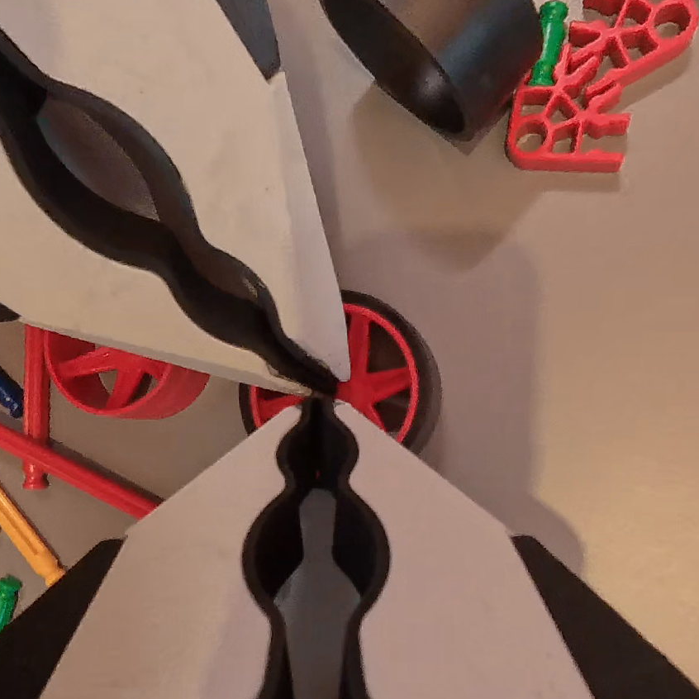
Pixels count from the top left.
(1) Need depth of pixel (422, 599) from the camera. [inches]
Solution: 3.2 inches
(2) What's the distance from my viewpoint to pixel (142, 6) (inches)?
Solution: 3.8 inches
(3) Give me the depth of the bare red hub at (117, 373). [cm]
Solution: 16.7 centimetres
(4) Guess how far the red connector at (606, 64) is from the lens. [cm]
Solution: 15.9 centimetres
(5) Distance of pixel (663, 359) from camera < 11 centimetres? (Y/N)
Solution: N
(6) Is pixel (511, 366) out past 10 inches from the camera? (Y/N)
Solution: N
